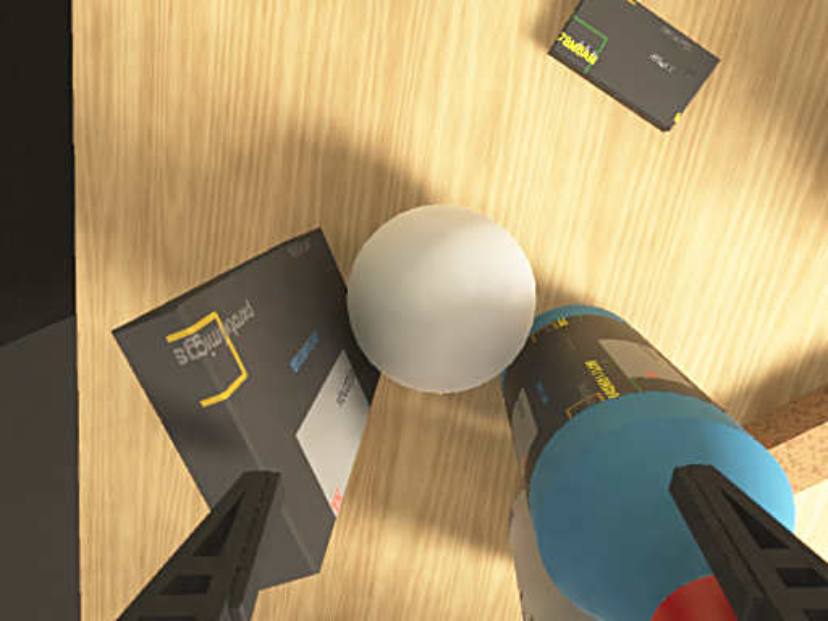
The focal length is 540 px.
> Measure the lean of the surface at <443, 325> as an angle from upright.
86 degrees
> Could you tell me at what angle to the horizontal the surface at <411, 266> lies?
36 degrees
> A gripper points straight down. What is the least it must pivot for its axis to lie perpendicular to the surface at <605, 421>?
90 degrees
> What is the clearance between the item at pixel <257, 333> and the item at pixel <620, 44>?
11 centimetres
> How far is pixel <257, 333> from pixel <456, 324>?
6 centimetres
